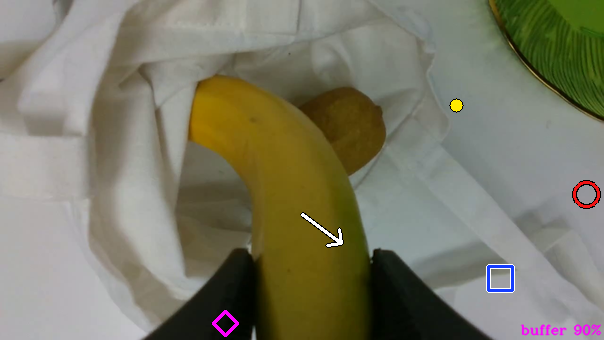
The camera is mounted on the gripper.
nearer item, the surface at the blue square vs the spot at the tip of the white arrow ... the spot at the tip of the white arrow
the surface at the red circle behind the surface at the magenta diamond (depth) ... 270 mm
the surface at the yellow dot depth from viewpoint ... 335 mm
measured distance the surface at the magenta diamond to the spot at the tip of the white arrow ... 34 mm
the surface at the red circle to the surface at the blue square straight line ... 100 mm
